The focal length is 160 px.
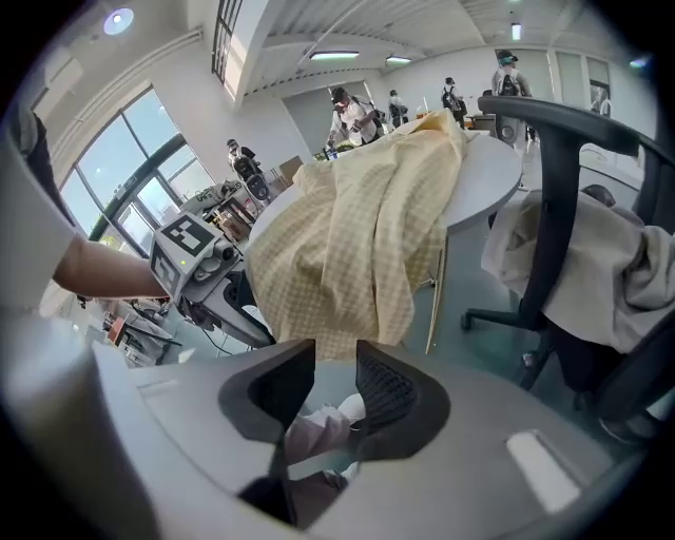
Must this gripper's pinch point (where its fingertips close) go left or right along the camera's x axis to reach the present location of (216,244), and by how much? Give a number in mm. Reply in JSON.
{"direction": "left", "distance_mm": 151}

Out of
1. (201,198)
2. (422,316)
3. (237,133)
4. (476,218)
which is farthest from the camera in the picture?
(237,133)

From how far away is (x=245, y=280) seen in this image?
200 mm

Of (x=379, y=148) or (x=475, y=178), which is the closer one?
(x=475, y=178)

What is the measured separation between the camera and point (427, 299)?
28.93 inches

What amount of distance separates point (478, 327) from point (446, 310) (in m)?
0.162

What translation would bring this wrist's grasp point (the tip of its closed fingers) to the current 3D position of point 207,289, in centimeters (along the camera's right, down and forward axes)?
(-14.7, -2.1, 5.1)

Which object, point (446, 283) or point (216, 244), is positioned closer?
point (216, 244)

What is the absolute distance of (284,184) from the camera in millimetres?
3554

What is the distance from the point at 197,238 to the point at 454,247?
1.136 meters

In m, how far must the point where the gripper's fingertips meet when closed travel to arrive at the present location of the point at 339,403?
0.714

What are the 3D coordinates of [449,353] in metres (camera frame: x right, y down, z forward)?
(0.459, 0.373, 0.519)

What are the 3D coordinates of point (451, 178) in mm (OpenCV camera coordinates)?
(107, -78, 120)

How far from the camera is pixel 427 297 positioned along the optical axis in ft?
2.424

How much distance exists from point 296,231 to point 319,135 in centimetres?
499.2

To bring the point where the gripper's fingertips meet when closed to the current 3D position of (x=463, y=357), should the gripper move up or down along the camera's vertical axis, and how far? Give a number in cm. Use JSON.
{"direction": "down", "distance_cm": 32.5}

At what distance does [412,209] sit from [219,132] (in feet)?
14.823

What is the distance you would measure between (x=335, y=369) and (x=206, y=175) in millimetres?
4419

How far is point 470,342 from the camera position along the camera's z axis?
0.503 meters

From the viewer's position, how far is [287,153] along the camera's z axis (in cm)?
347.6

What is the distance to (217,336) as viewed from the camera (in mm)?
1155

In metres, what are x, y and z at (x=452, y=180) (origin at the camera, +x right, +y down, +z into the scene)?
(0.106, -0.075, 0.118)

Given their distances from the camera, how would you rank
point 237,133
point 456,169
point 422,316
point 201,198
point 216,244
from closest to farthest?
point 456,169
point 216,244
point 422,316
point 201,198
point 237,133

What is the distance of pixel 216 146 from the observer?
2.535m

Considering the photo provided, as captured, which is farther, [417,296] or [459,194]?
[417,296]

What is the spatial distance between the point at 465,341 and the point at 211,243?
0.854 metres

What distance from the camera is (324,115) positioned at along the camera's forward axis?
3506mm
